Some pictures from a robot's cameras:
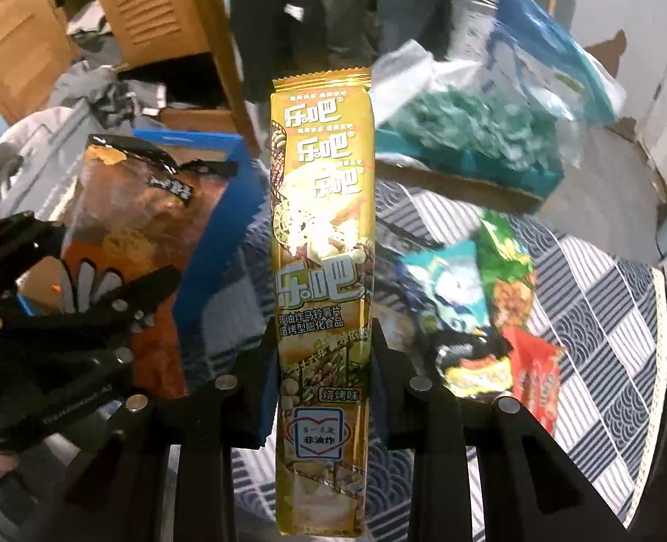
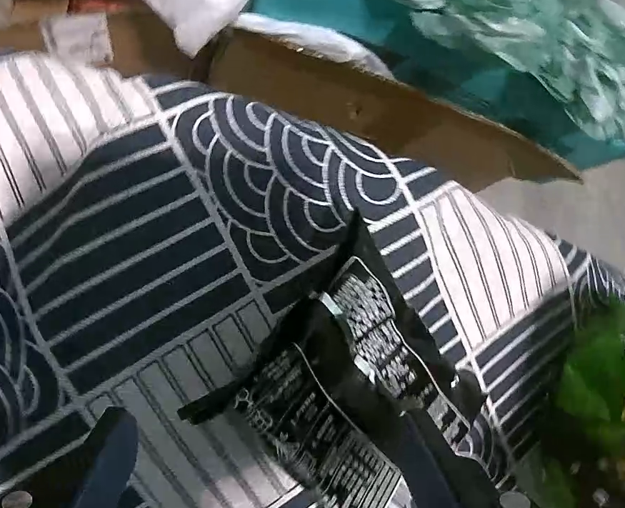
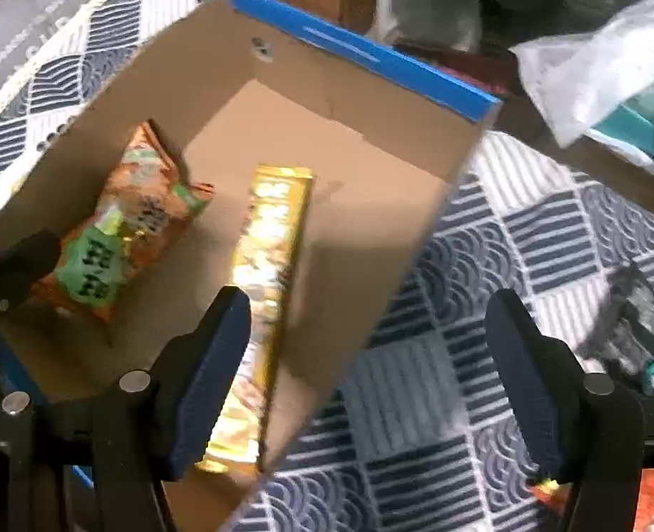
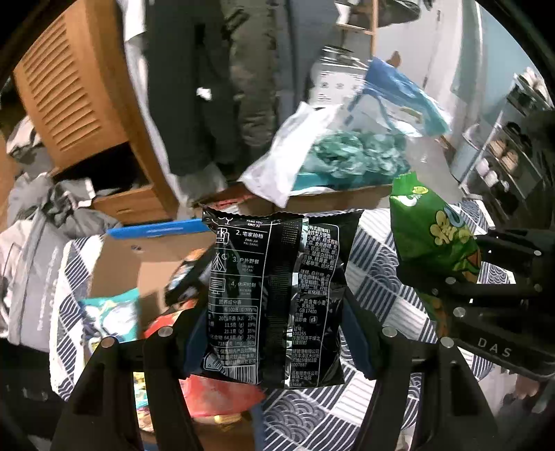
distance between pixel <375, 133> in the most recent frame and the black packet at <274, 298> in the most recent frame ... 49.3 cm
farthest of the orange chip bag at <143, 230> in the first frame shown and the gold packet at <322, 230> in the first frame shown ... the orange chip bag
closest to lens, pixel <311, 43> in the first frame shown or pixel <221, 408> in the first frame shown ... pixel <221, 408> in the first frame shown
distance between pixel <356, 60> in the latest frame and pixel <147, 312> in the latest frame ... 94.0 cm
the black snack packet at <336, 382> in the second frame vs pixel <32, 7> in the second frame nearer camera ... the black snack packet at <336, 382> in the second frame
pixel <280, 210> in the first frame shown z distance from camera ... 10.2 cm
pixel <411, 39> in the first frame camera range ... 36.9 cm
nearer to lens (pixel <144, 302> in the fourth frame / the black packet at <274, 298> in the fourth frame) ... the black packet at <274, 298> in the fourth frame
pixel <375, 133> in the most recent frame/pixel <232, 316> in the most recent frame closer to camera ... pixel <232, 316> in the most recent frame
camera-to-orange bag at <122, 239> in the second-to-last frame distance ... 28.2 cm
